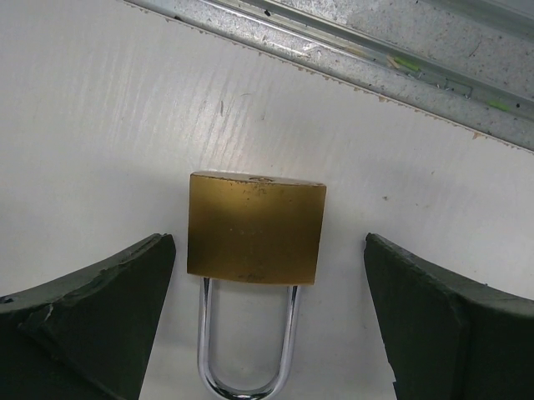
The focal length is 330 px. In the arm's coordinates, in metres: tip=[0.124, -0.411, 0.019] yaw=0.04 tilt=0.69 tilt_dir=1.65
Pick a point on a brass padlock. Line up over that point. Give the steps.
Brass padlock: at (254, 225)
Spot straight below the gripper: (267, 242)
Offset right in the picture: about -0.005 m
Offset up in the picture: about 0.011 m
Picture right, in the arm's axes = (cos(yaw), sin(yaw)) = (cos(0.04), sin(0.04)) = (0.999, 0.040)
Picture up, in the arm's axes = (-sin(yaw), cos(yaw)) = (-0.040, 0.999)
Move = offset right * picture right + offset up * picture up = -0.005 * (0.999, 0.040) + 0.011 * (-0.040, 0.999) = (-0.005, 0.011) m
Goal = tip + move = (0.124, -0.411) + (-0.005, 0.011) = (0.119, -0.400) m
Length of the move = sqrt((-0.005)^2 + 0.011^2) = 0.012 m
Lined up already (within 0.02 m)? 0.012 < 0.02, so yes
